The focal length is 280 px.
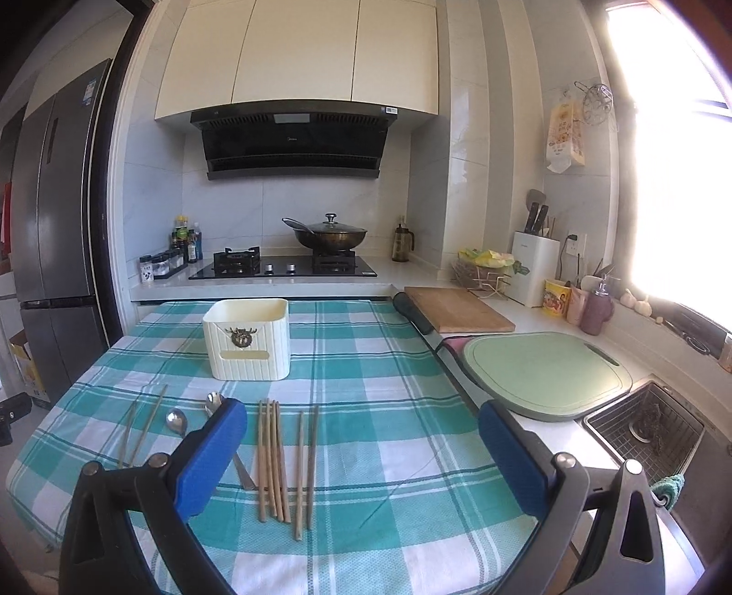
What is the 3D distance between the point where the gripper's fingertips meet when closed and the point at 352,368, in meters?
0.450

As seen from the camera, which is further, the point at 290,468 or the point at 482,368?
the point at 482,368

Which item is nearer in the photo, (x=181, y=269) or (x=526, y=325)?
(x=526, y=325)

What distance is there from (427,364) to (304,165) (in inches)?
43.73

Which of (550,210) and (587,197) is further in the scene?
(550,210)

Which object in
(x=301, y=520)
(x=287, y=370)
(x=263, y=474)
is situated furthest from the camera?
(x=287, y=370)

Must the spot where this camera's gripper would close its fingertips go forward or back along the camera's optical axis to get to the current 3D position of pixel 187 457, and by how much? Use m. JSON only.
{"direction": "back", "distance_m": 0.058}

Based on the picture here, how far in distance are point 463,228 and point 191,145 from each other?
1455mm

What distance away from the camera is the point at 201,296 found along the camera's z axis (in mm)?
878

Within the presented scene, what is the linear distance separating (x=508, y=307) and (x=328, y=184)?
1.058 meters

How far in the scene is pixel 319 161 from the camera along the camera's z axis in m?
1.197

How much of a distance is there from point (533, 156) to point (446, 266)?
1.936ft

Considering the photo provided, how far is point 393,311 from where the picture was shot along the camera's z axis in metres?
0.896

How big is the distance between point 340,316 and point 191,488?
0.770 metres

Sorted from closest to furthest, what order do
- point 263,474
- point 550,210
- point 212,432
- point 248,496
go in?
1. point 212,432
2. point 248,496
3. point 263,474
4. point 550,210

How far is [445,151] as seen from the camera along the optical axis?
37.47 inches

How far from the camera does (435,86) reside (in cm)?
89.4

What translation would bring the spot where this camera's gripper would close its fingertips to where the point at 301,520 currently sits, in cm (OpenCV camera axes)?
(-6.8, 19.2, 12.2)

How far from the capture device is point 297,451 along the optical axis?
14.04 inches

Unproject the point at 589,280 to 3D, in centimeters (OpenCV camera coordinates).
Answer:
(68.5, -10.8, 63.3)

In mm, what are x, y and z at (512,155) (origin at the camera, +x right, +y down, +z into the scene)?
(558, -595, 802)

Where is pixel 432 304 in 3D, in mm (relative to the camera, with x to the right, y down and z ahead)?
(188, -34, 732)

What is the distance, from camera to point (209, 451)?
8.1cm

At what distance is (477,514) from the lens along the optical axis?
25.5 centimetres

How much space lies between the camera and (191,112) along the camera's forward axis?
2.549 ft

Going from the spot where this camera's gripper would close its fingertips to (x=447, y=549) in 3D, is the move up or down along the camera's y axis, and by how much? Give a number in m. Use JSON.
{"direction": "down", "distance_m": 0.215}

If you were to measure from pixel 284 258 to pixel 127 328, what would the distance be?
80.8 centimetres
